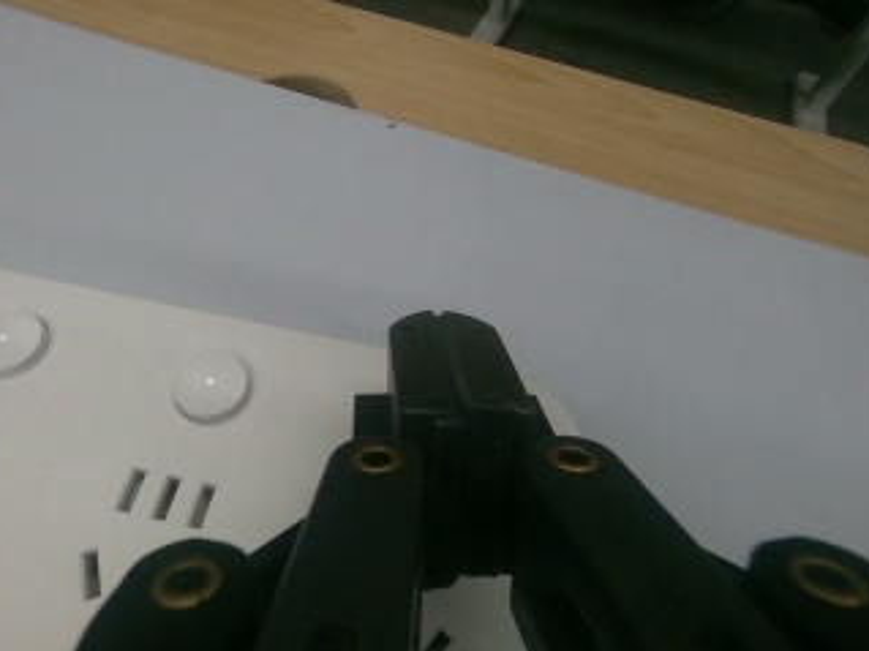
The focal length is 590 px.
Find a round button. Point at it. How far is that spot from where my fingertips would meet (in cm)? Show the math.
Where the fingertips would meet: at (418, 372), depth ~ 11.2 cm
Round button: at (211, 385), depth ~ 10.7 cm
Ahead = object depth - fingertip depth = 10.7 - 11.2 = -0.5 cm
Right of the fingertips ~ -3.8 cm
Down from the fingertips ~ 0.2 cm
Distance = sqrt(ahead**2 + right**2 + down**2) = sqrt((-0.5)**2 + (-3.8)**2 + 0.2**2) = 3.8 cm
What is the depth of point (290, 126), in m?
0.200
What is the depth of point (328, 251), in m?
0.174
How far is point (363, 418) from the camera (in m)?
0.085
